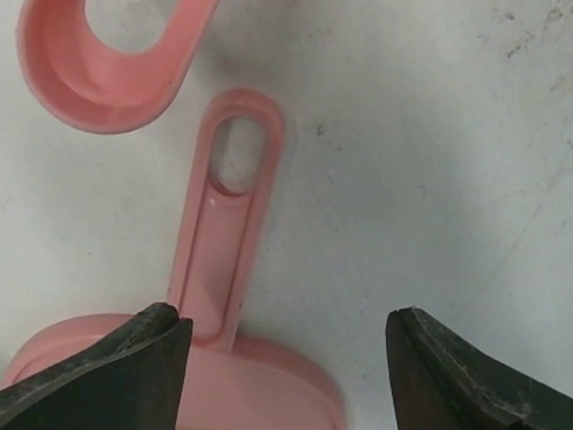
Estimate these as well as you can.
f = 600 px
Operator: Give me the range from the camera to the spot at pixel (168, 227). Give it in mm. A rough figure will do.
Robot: Roughly 168 mm.
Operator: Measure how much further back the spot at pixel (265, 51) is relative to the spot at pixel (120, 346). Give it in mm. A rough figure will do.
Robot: Roughly 30 mm.
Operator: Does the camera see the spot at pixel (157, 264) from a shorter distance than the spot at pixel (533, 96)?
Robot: nope
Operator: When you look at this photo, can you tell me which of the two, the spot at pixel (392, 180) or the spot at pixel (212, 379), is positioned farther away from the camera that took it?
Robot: I'd go with the spot at pixel (212, 379).
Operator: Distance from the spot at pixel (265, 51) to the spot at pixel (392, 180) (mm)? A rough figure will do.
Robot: I'd say 47 mm.
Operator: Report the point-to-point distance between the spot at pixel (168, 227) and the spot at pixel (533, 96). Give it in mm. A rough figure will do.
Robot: Looks like 101 mm.
